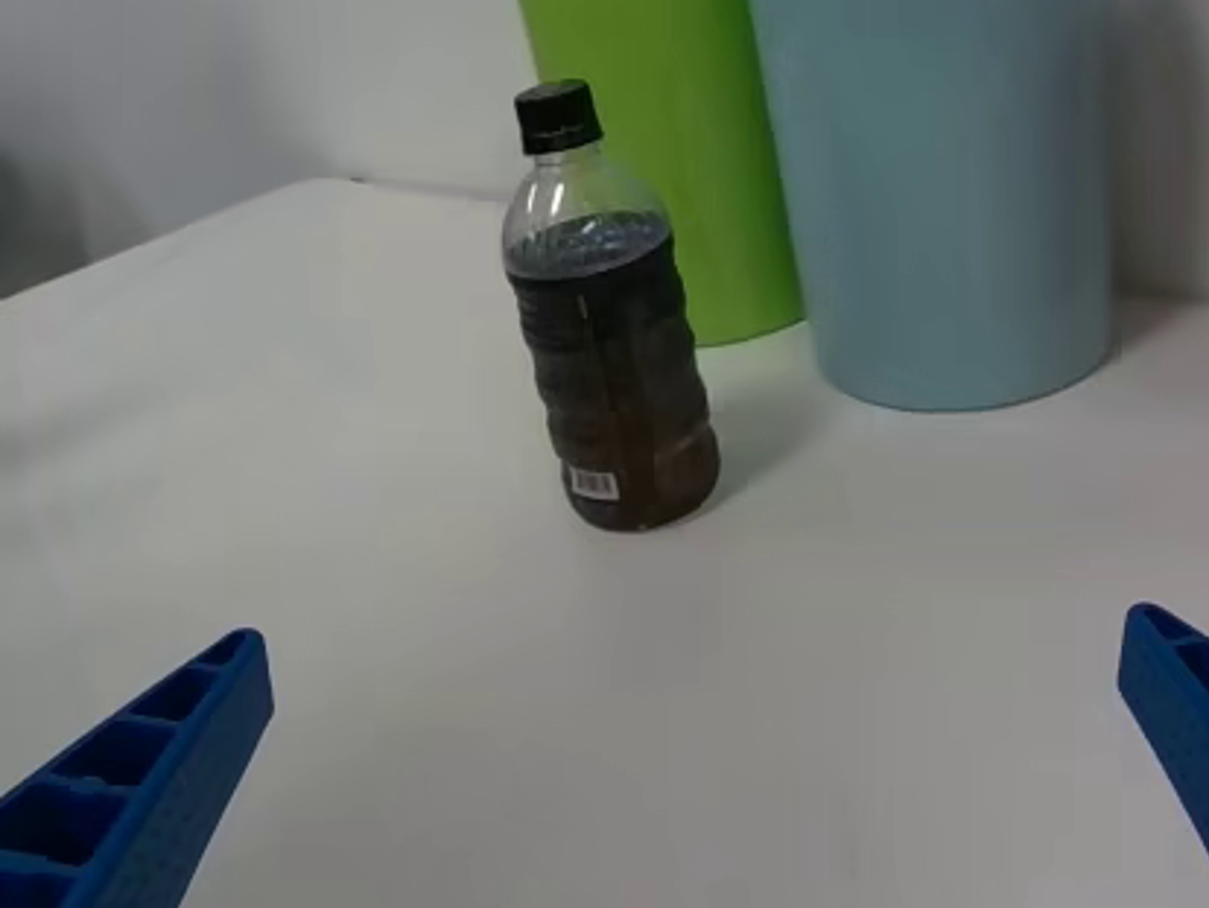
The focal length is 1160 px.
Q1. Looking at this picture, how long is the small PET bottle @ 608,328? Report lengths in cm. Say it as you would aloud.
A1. eighteen centimetres

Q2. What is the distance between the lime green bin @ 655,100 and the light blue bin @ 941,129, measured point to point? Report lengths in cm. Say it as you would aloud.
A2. sixteen centimetres

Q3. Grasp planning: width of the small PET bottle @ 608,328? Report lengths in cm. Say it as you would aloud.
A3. six centimetres

